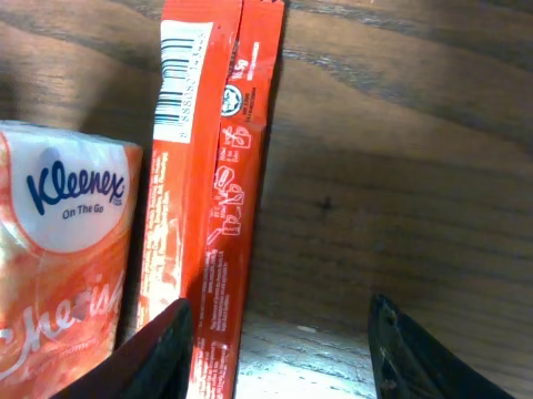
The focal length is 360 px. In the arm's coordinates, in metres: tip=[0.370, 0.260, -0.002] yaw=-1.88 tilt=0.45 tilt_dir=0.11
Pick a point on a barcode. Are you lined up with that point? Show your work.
Barcode: pixel (183, 34)
Going straight down, the gripper lands at: (280, 319)
Error right in the picture ≈ -0.025 m
Error up in the picture ≈ 0.077 m
Picture right, in the arm's axes = (cos(yaw), sin(yaw)) = (cos(-1.88), sin(-1.88)) = (-0.304, -0.953)
Picture up, in the arm's axes = (-sin(yaw), cos(yaw)) = (0.953, -0.304)
Move = error right × picture right + error up × picture up = -0.025 × (-0.304, -0.953) + 0.077 × (0.953, -0.304) = (0.081, 0.000) m
New position = tip + move = (0.370, 0.260) + (0.081, 0.000) = (0.451, 0.260) m
Length of the move = √(0.081² + 0.000²) = 0.081 m
Lined up (within 0.02 m)? 0.081 ≥ 0.02, so no
